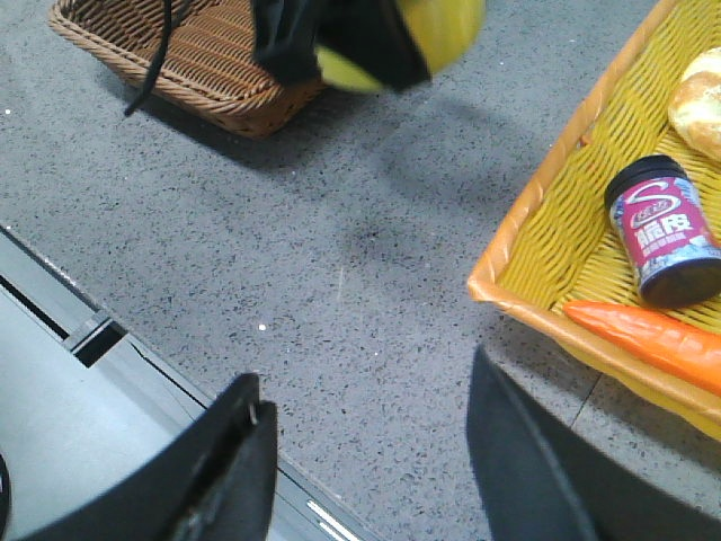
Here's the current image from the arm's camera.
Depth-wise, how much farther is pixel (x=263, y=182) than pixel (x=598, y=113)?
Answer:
6.2 centimetres.
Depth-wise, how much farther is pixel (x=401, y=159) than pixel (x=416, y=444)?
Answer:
13.2 centimetres.
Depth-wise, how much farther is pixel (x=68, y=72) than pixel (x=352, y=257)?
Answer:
15.4 centimetres.
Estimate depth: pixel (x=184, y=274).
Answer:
37.4 centimetres.
